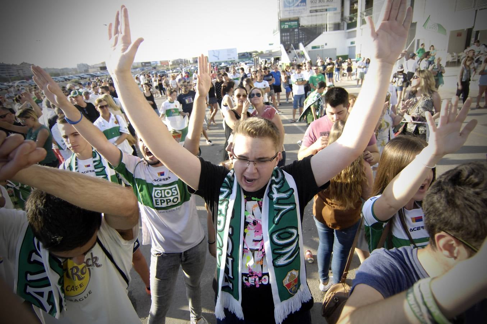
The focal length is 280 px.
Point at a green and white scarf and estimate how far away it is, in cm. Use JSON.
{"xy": [38, 274], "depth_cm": 101.6}
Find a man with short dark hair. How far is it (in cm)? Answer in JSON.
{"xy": [326, 126], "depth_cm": 219.9}
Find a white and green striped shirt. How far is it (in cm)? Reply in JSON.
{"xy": [162, 206], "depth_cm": 158.1}
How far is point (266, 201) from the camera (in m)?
1.128
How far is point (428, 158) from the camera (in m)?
1.028
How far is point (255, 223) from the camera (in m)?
1.131
